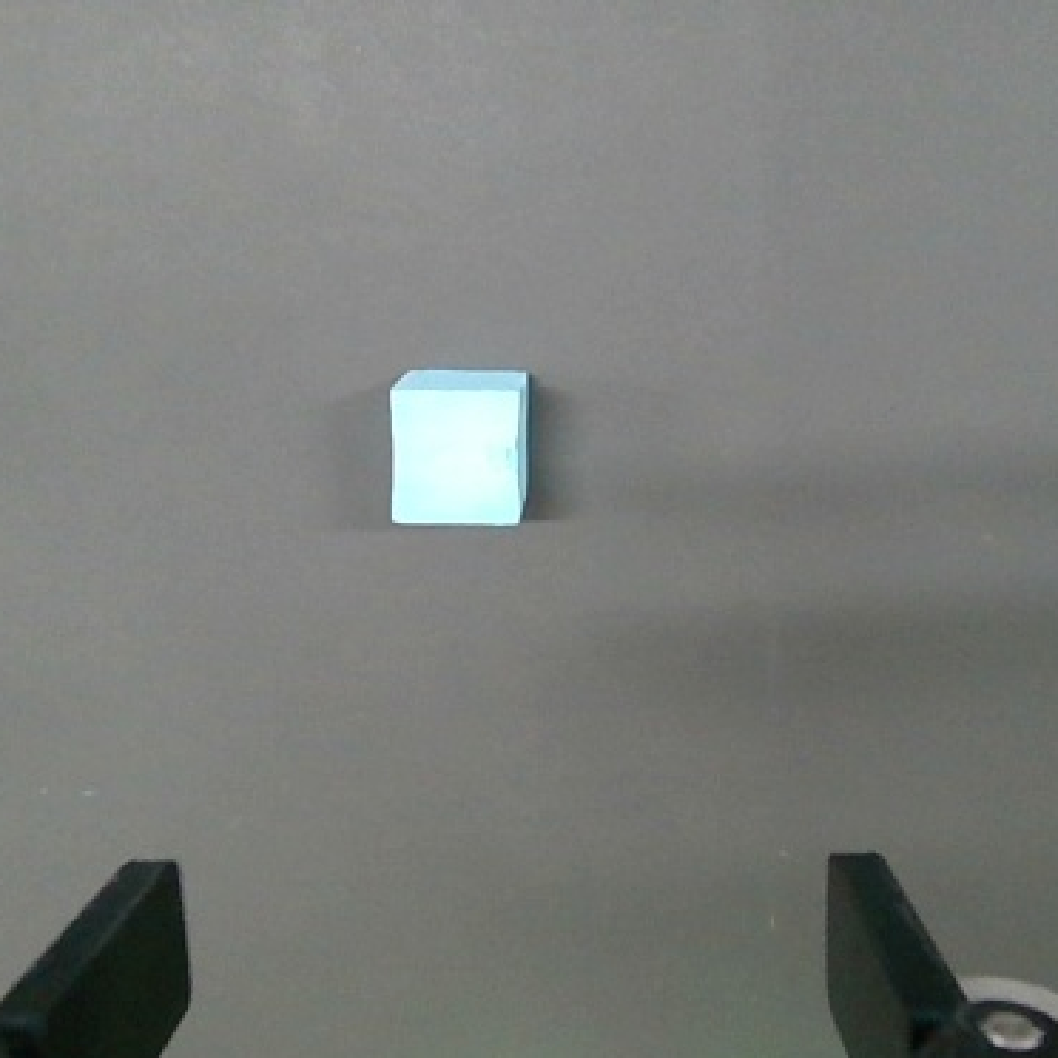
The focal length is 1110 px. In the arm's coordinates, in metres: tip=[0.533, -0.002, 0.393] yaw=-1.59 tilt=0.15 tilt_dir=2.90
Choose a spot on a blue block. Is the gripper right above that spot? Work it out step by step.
Blue block: pixel (462, 422)
Going straight down, the gripper lands at: (587, 447)
Offset right in the picture ≈ -0.053 m
Offset up in the picture ≈ 0.023 m
Picture right, in the arm's axes = (cos(yaw), sin(yaw)) = (cos(-1.59), sin(-1.59)) = (-0.019, -1.000)
Picture up, in the arm's axes = (-sin(yaw), cos(yaw)) = (1.000, -0.019)
Move = offset right * picture right + offset up * picture up = -0.053 * (-0.019, -1.000) + 0.023 * (1.000, -0.019) = (0.024, 0.053) m
New position = tip + move = (0.533, -0.002) + (0.024, 0.053) = (0.557, 0.051) m
Length of the move = sqrt(0.024^2 + 0.053^2) = 0.058 m
Lined up (within 0.02 m)? 0.058 >= 0.02, so no
